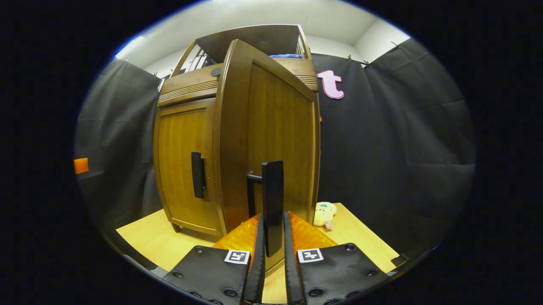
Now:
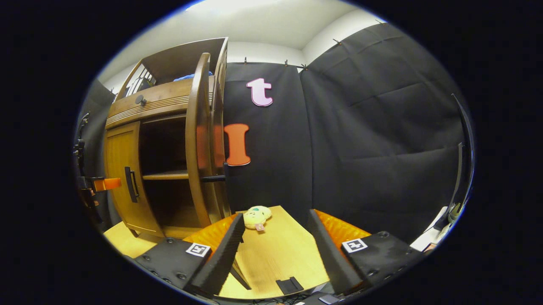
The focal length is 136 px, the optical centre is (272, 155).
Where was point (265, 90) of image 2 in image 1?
[336, 82]
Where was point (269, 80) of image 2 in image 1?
[337, 73]
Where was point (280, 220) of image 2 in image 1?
[345, 218]
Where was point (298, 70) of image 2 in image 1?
[362, 66]
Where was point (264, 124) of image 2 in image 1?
[336, 117]
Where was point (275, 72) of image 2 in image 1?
[342, 65]
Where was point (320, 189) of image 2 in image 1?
[381, 190]
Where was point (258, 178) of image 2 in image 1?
[326, 174]
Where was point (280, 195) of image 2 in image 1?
[343, 193]
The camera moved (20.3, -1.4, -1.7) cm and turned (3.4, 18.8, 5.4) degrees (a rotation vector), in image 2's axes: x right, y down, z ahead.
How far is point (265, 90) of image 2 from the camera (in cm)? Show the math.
Match in image 1: (336, 82)
Lens distortion: too large to triangulate
Estimated depth ≈ 105.3 cm
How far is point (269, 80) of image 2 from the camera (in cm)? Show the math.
Match in image 1: (337, 73)
Lens distortion: too large to triangulate
Estimated depth ≈ 105.8 cm
